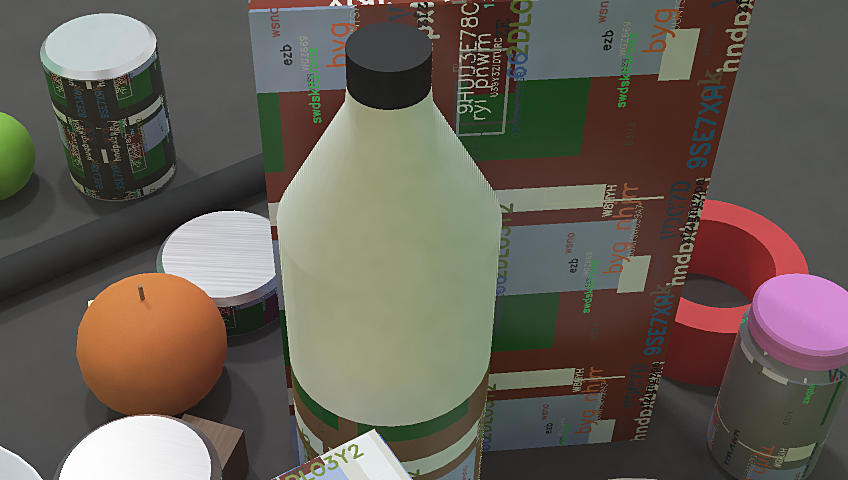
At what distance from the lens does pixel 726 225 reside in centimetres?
72.2

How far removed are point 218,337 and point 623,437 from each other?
236 millimetres

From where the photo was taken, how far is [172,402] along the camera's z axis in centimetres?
62.9

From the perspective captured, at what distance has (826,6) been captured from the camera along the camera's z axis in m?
0.994

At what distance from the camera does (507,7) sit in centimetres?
44.7

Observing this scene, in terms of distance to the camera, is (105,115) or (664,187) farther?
(105,115)

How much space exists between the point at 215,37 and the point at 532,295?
482 millimetres

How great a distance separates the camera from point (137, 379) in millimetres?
614

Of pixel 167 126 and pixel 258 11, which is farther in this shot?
pixel 167 126

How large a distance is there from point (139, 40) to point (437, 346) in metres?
0.396

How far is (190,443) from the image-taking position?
0.518 meters

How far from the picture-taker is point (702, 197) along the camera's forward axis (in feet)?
1.736

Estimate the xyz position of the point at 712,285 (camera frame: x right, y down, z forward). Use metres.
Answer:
(0.188, 0.030, 0.748)

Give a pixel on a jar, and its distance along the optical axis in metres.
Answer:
[782,380], 0.570 metres

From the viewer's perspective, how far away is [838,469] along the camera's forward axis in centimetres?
64.6

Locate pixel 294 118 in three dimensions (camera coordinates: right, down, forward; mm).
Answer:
(-53, -50, 473)

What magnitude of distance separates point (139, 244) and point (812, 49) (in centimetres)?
56.4

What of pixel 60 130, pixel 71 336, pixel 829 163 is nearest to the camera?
pixel 71 336

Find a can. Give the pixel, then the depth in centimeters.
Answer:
[227,266], 70.4 centimeters
